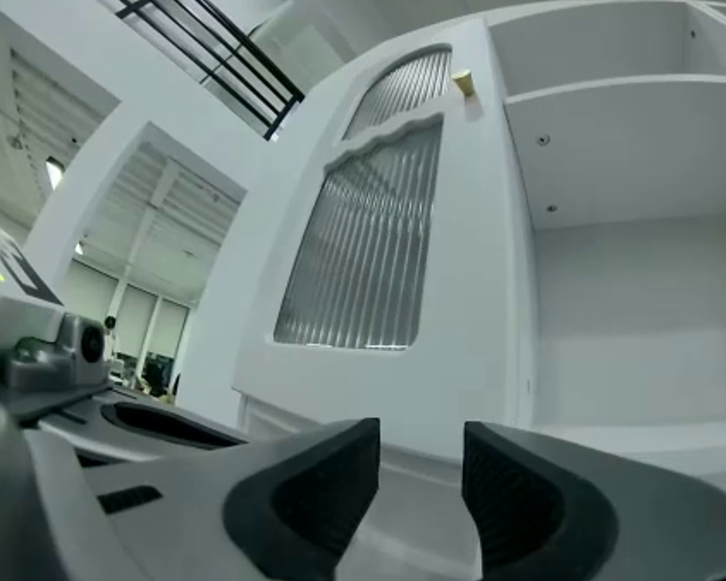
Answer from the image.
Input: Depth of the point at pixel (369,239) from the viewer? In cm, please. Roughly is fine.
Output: 24cm
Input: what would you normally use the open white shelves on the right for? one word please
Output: storage
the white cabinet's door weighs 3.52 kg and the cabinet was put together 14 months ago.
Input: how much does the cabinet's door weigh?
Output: the cabinet's door weighs 3.52 kg.
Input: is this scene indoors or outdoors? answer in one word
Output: indoors
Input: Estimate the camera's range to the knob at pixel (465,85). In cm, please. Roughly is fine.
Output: 21cm
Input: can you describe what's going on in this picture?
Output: a gripper with two dark-tipped fingers is pointed at a white cabinet that has a ribbed glass panel and a small gold-coloured knob. there are empty open shelves to the right of it. off to the left, past a white wall opening, you can see a bright room with ceiling lights, and there's a black railing up above.
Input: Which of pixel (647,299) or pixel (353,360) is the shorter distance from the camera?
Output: pixel (353,360)
